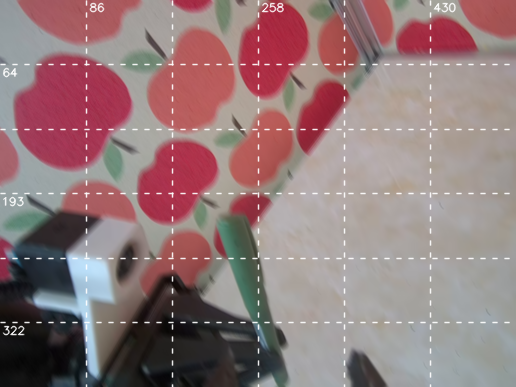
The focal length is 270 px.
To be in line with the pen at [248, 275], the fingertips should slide 2 centimetres left.
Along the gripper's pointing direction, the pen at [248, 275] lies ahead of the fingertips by 5 centimetres.
